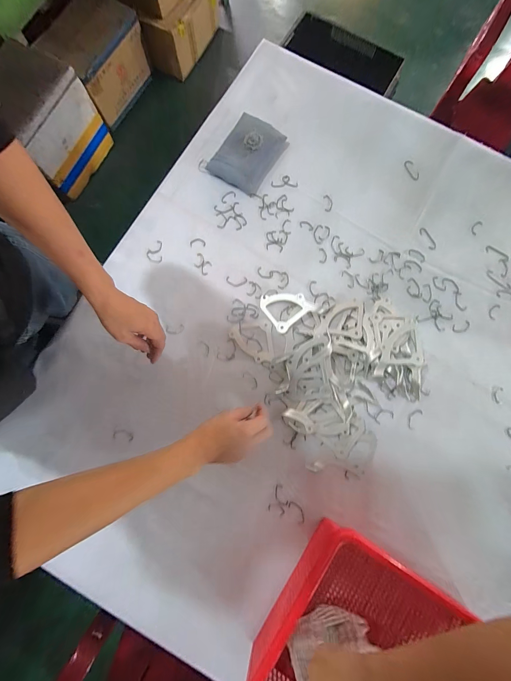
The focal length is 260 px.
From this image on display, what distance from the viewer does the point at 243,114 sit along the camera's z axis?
59.9cm

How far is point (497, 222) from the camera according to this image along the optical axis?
58.8cm

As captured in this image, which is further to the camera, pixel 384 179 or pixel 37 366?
pixel 384 179

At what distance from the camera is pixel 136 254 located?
0.558 m

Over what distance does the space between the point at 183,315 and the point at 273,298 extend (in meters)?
0.188

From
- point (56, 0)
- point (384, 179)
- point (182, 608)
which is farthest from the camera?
point (56, 0)

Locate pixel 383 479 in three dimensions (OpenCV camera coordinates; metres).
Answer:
(0.244, 0.266, 0.503)

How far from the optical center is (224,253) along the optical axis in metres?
0.565

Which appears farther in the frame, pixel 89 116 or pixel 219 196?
pixel 89 116

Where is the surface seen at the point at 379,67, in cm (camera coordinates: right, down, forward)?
(36.2, -79.9, 76.9)

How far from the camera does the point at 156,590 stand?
1.565 feet

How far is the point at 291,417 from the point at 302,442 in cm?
6.3

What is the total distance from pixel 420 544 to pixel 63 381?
0.741 m

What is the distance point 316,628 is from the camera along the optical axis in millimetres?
387

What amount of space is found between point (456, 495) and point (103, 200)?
1.745 meters

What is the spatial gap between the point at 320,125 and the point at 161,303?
1.818ft

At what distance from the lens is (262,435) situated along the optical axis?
38.9cm

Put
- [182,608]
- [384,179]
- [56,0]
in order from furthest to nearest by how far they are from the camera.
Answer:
[56,0], [384,179], [182,608]

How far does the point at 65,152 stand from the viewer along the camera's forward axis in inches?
44.88

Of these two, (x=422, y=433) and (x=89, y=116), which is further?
(x=89, y=116)

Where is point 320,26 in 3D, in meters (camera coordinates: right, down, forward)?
(0.181, -0.876, 0.732)

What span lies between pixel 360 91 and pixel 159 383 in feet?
2.743

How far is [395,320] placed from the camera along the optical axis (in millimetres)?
529
